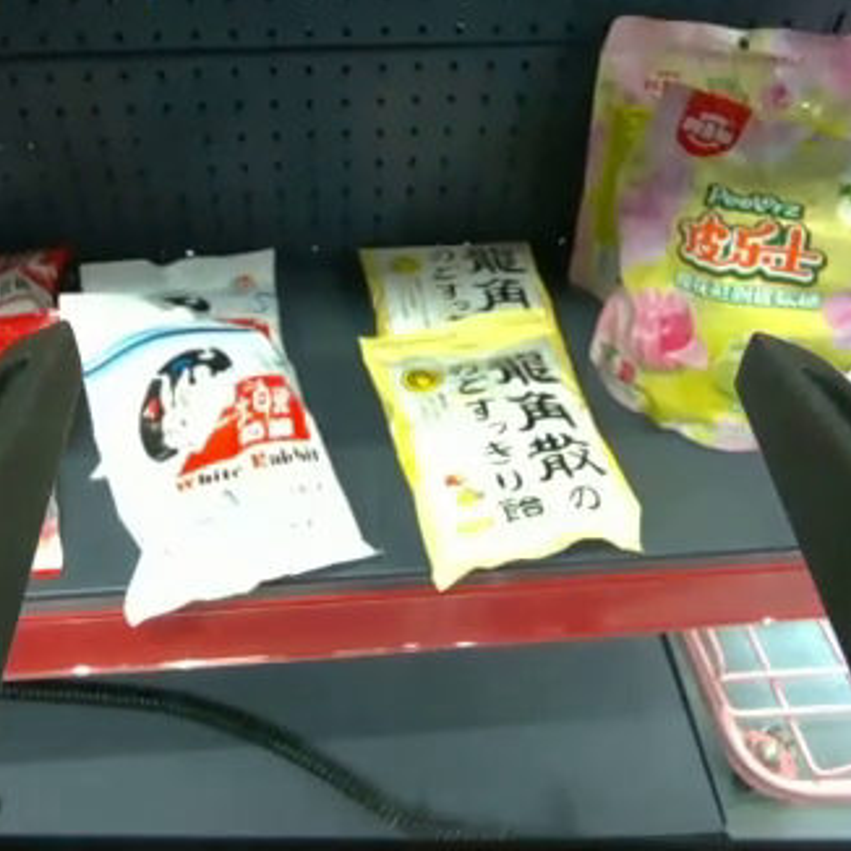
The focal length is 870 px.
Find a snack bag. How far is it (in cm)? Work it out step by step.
Location: (505, 458)
Endpoints: (406, 474), (588, 417)
Span in pixels = sqrt((588 - 406)^2 + (474 - 417)^2) = 191 px
Real span: about 11.7 cm
Distance from the camera = focal length * real span / span in pixels = 870 * 11.7 / 191 = 53.3 cm
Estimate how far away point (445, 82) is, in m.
0.56
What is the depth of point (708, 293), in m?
0.49
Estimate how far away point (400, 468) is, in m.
0.51
